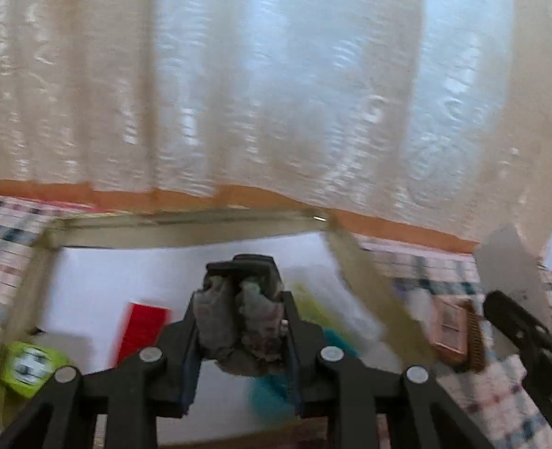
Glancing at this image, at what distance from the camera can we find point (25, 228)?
0.811 feet

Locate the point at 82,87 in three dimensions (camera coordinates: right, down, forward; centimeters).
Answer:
(-19.3, -14.4, 21.8)

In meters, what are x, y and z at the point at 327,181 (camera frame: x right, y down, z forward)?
(0.059, -0.049, 0.319)

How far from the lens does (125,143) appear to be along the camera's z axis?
26.7cm

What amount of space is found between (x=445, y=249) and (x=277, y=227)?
277mm

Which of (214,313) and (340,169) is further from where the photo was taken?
(340,169)

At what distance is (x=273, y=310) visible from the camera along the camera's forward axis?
0.309ft

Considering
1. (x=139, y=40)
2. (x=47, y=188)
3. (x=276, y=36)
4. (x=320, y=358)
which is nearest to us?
(x=320, y=358)

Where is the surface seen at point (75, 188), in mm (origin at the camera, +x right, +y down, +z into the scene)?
(-253, -48, 296)

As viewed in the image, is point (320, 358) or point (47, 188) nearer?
point (320, 358)

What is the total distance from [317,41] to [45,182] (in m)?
0.37

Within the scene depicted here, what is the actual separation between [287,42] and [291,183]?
160 mm

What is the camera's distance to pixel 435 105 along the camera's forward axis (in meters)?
0.26

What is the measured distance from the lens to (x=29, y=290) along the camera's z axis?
0.15 metres

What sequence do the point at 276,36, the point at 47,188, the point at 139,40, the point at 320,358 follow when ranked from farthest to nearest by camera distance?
the point at 47,188 → the point at 276,36 → the point at 139,40 → the point at 320,358

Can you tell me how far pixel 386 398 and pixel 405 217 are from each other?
329 mm

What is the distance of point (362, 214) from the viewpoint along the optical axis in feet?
1.14

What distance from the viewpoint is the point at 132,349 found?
153mm

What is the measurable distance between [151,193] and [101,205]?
0.07m

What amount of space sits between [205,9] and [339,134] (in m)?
0.18

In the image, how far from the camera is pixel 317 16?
0.736ft

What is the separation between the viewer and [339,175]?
313 millimetres

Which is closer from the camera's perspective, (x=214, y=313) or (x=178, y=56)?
(x=214, y=313)
